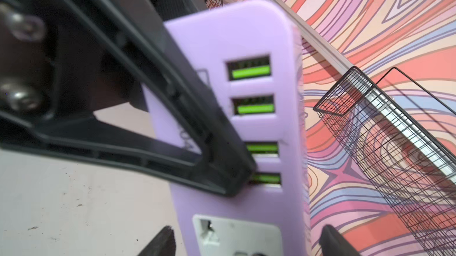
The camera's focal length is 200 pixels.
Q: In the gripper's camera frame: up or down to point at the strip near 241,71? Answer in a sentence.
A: Head up to aim at the strip near 241,71.
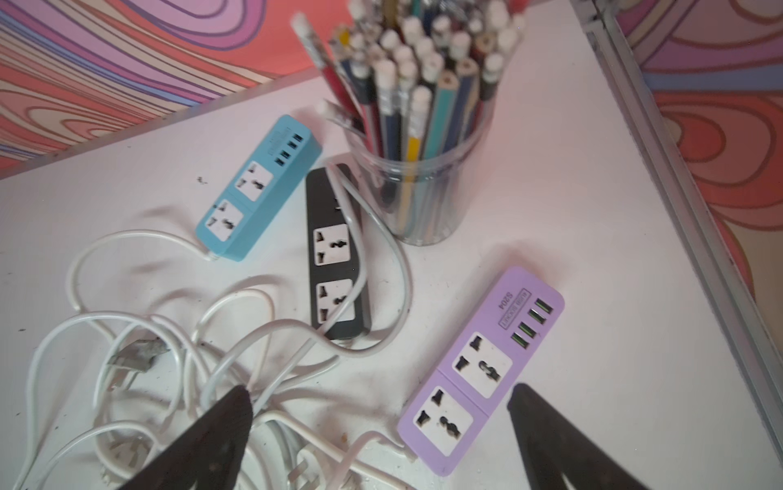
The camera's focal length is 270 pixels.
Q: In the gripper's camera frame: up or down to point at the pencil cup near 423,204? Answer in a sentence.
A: Head up to aim at the pencil cup near 423,204.
